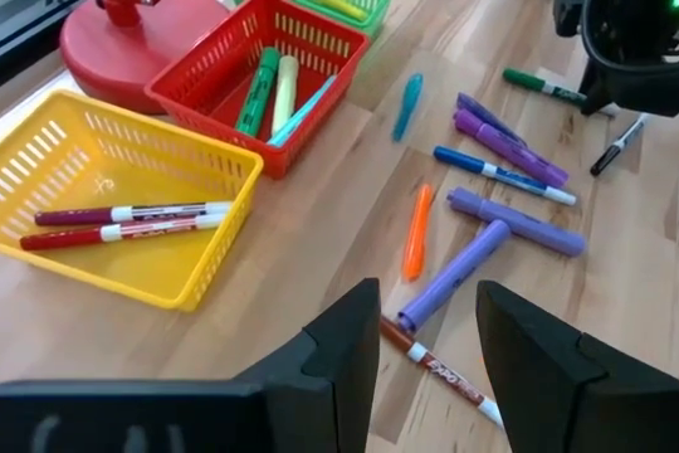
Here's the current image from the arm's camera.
(1) Taking the green marker at x=249, y=120 as reference, does the thick purple marker at x=414, y=315 lie to the right or left of it in the picture?
Solution: Right
(2) Please indicate whether the robot's gripper is to the left or right of the yellow bin at x=89, y=156 in the image.
Solution: Right
(3) Take the thick purple marker at x=414, y=315 as the reference point: in the frame, is the yellow bin at x=89, y=156 up or down from it?
Solution: Up
